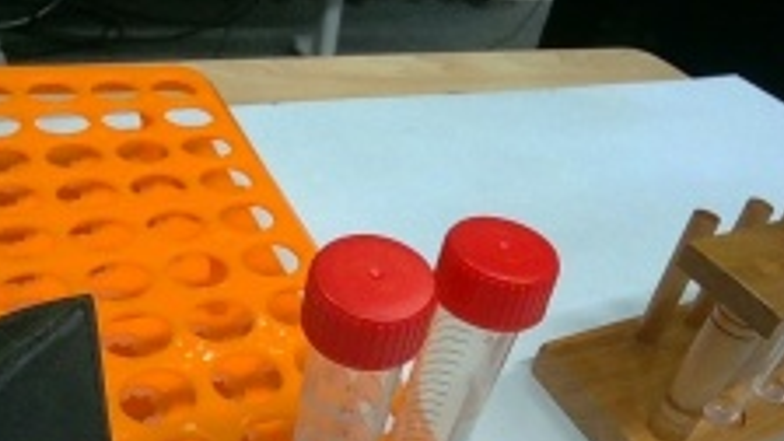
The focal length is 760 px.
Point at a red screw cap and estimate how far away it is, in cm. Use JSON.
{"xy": [365, 288], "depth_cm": 11.7}
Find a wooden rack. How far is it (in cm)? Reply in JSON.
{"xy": [635, 376], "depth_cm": 27.7}
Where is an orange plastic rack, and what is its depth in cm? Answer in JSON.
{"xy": [54, 183], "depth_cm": 23.9}
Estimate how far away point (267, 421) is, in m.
0.188
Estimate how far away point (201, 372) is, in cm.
19.3
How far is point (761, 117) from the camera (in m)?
0.552
